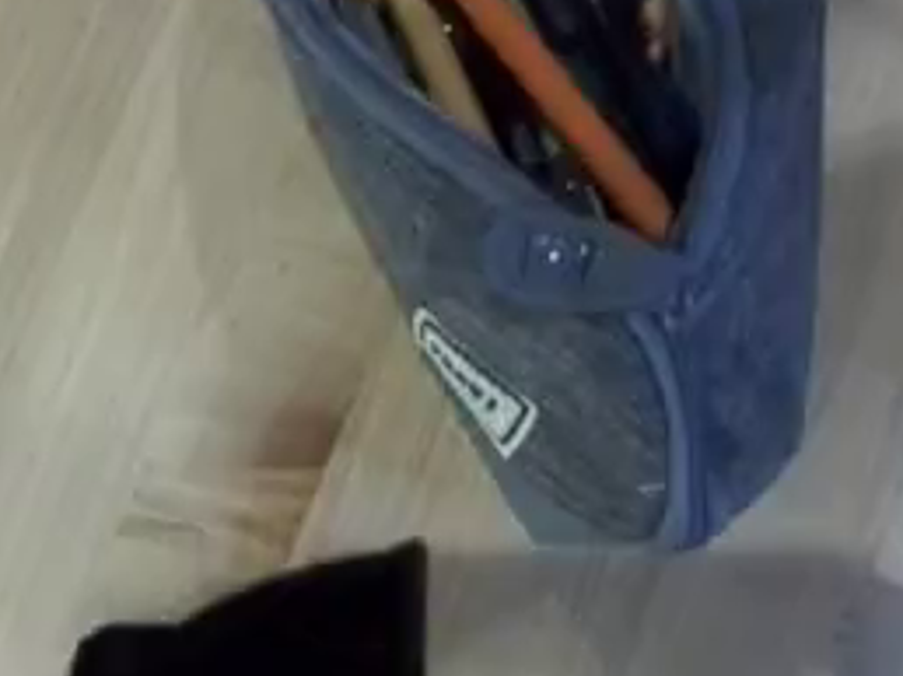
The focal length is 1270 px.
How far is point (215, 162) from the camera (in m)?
0.35
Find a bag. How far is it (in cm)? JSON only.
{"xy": [617, 345], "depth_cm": 25.1}
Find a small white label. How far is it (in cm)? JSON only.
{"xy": [491, 401], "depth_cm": 29.3}
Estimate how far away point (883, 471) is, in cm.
32.6
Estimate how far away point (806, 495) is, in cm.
32.7
